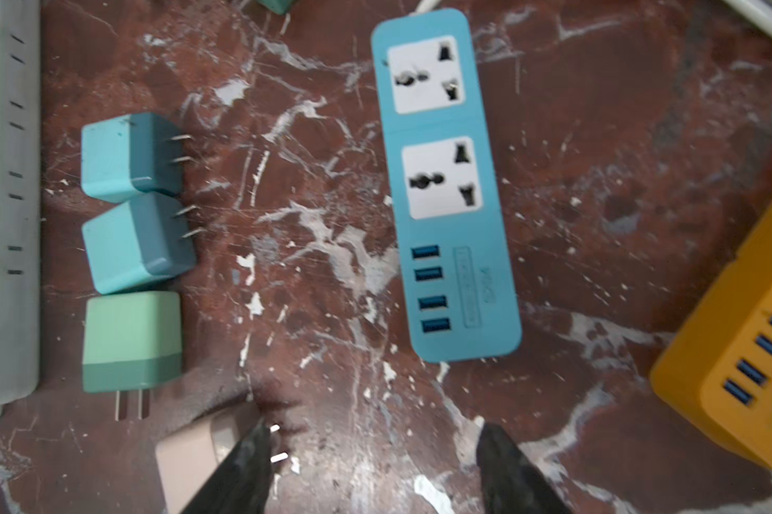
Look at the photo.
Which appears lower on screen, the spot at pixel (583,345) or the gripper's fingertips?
In the shot, the gripper's fingertips appear lower than the spot at pixel (583,345).
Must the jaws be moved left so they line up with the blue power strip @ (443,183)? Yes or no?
no
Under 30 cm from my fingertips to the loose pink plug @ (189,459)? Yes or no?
yes
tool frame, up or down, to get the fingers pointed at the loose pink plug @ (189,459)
Go down.
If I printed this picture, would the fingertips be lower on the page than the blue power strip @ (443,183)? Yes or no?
Yes.
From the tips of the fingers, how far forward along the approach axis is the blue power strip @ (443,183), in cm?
10.0 cm or so.
